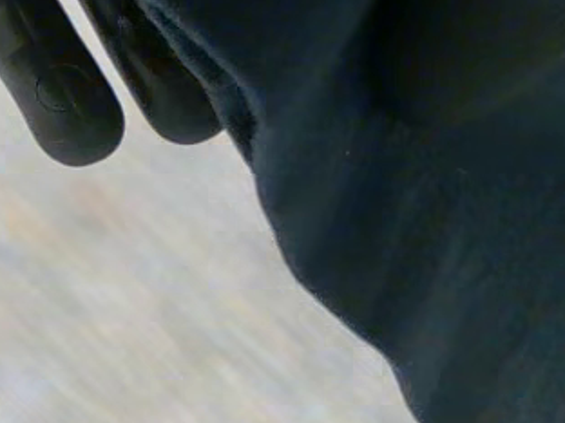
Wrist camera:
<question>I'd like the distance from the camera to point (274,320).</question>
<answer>59.7 centimeters.</answer>
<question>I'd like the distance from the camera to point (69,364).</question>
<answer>59.1 centimeters.</answer>
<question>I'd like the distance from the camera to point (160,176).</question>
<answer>59.7 centimeters.</answer>
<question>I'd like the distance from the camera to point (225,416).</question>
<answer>59.4 centimeters.</answer>
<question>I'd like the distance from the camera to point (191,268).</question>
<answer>59.6 centimeters.</answer>
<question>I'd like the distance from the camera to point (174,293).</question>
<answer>59.5 centimeters.</answer>
